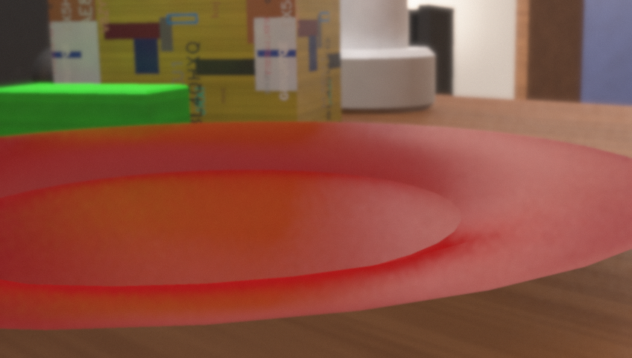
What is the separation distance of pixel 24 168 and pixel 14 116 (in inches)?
3.75

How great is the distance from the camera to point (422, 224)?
0.198 metres

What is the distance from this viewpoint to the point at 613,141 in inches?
14.00

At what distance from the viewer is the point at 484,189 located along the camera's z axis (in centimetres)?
22.2

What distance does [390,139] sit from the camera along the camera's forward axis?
0.287 metres

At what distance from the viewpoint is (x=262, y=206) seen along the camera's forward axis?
22.1cm

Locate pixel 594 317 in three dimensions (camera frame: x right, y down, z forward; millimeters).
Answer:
(48, 24, 147)

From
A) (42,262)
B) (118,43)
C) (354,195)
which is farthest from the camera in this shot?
(118,43)

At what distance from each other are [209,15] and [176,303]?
272mm

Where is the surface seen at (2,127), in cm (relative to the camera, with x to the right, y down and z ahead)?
(-12.8, -2.1, 34.9)

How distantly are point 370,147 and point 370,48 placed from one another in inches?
8.28

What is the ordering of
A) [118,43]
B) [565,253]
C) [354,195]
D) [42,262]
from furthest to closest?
1. [118,43]
2. [354,195]
3. [42,262]
4. [565,253]

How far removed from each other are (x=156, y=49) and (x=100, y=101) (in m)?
0.061

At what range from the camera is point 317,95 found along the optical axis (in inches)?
15.58

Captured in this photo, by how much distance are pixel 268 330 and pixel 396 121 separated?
30.7cm

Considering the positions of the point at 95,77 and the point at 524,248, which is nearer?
the point at 524,248

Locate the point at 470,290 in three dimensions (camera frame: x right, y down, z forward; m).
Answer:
(0.021, 0.015, 0.116)

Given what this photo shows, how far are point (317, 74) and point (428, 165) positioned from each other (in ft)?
0.491

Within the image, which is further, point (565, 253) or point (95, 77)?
point (95, 77)

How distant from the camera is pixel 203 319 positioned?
107 mm

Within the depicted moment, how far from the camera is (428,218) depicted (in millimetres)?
205

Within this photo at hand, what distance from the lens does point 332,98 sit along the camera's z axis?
1.374 ft
